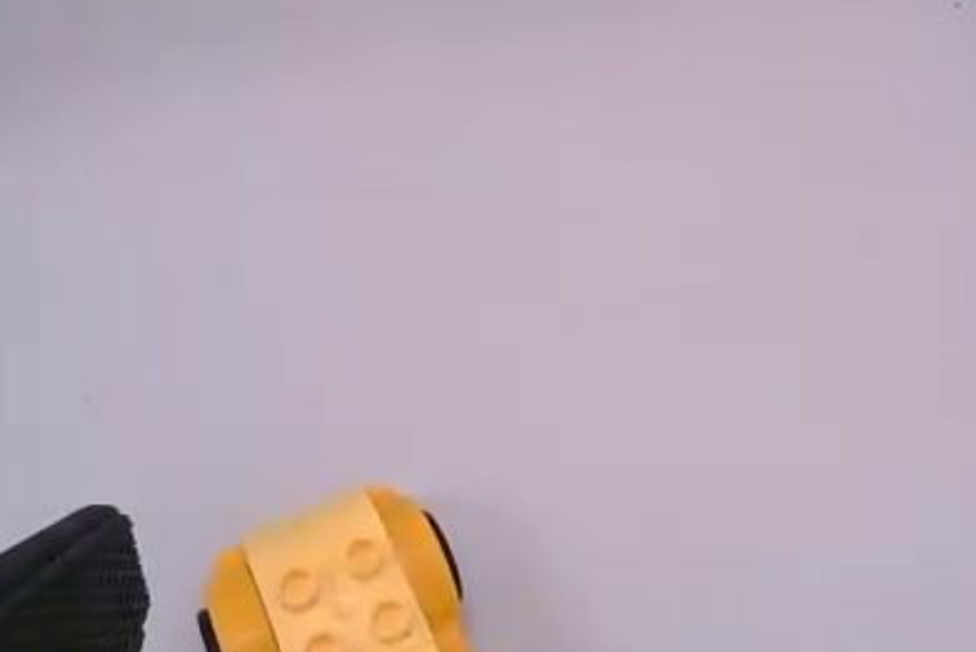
Is the paler yellow studded block on the left or right of the gripper as seen in the photo? Return JSON.
Answer:
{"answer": "left"}
How far does the arm still need to advance before the fingertips are even with the paler yellow studded block (inches)? Roughly is fine. Return JSON.
Answer:
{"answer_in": 3}
